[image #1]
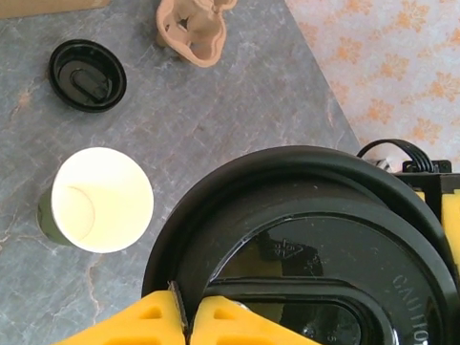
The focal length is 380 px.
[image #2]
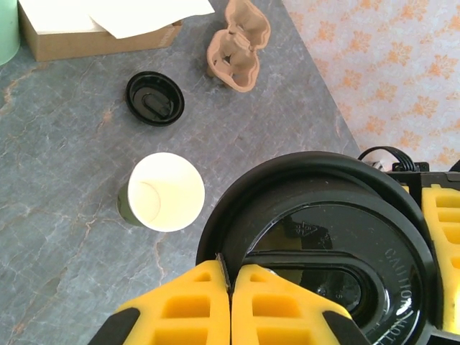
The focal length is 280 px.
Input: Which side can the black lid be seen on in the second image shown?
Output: Left.
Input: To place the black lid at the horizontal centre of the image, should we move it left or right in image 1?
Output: Right.
